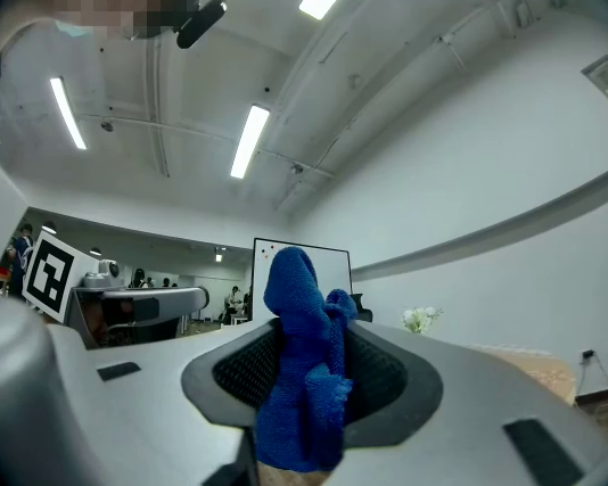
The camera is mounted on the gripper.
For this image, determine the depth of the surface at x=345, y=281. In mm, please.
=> 2023 millimetres
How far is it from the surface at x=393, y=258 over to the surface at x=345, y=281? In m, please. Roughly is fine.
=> 0.65 metres
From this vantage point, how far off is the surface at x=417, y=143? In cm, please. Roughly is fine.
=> 142 centimetres
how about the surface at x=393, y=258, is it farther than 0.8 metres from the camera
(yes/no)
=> Yes
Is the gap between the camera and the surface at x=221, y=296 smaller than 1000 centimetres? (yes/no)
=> Yes
